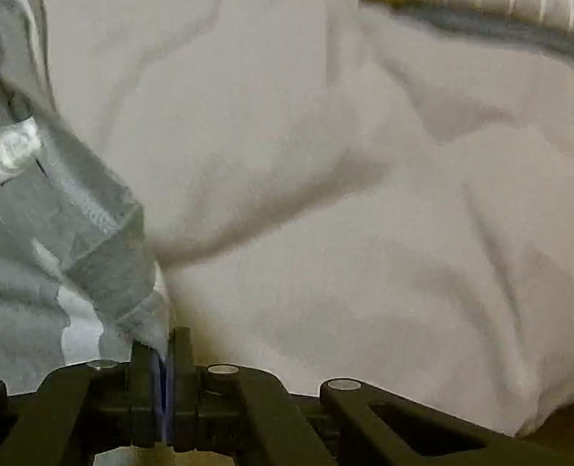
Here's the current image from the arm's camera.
How far is the spot at pixel (168, 135) from the pale duvet @ (320, 160)?
Answer: 7 centimetres.
Does the camera see the spot at pixel (360, 41) at a greater distance than the spot at pixel (303, 279)?
Answer: Yep.
Report the depth value at the spot at pixel (482, 107).
Answer: 28 centimetres.
How far off is the pale duvet @ (320, 160) from whoever took this picture?
Answer: 26 centimetres.
How far is the spot at pixel (90, 39) from me, looking through this camera?
Answer: 27 centimetres.
Distance of the spot at pixel (168, 135) from the lens?
Answer: 26 centimetres.
How far is the spot at pixel (233, 193) from me, looking through this camera?
Answer: 25 centimetres.
If you stretched a string from the spot at pixel (233, 193) straight to the spot at pixel (303, 279), how long would it be?
Answer: 5 centimetres.
